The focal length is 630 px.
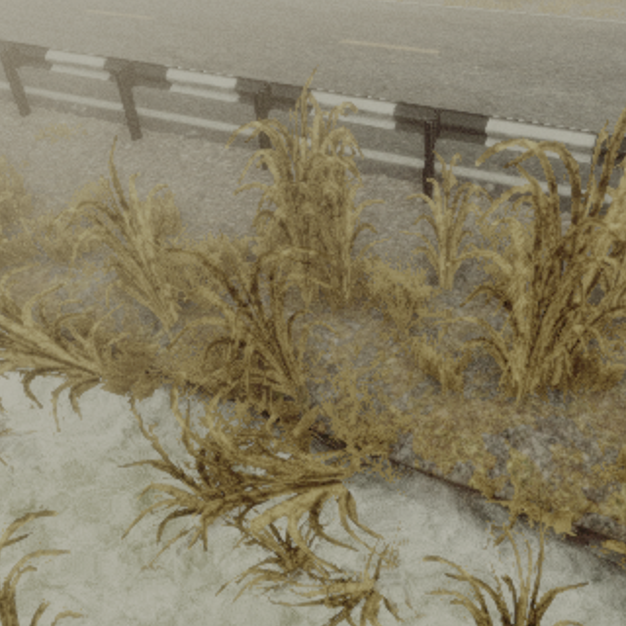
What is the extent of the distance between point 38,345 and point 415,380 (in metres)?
2.58

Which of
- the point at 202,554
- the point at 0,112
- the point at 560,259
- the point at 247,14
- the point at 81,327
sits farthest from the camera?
the point at 247,14

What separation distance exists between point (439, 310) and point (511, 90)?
464 centimetres

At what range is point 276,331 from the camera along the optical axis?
4044 mm

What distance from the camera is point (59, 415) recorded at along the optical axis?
5372mm

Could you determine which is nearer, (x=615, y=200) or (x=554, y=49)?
(x=615, y=200)

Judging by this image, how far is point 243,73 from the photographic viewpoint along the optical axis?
9.44m

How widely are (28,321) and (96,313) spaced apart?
4.69 ft

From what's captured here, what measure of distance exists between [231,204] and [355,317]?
2.37 meters

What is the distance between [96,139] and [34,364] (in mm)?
4790

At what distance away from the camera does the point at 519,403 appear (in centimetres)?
423

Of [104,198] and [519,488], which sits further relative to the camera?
[104,198]

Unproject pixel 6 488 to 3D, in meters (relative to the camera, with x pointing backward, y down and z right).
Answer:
(-5.09, 1.32, -2.29)

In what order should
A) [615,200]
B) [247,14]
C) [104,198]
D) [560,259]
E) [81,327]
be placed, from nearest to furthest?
[615,200] → [560,259] → [81,327] → [104,198] → [247,14]

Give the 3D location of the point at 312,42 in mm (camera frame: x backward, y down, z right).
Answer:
(-10465, -4605, 29)

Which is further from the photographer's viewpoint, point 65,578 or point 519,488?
point 65,578

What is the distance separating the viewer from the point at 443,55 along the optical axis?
9.52 m

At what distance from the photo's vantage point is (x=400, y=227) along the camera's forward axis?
614 cm

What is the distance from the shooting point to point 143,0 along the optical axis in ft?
44.6

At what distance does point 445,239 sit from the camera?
4654 mm

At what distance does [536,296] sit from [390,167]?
3810 mm

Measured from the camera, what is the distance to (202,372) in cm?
469

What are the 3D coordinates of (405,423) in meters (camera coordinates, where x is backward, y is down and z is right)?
(-4.30, 0.75, 0.66)
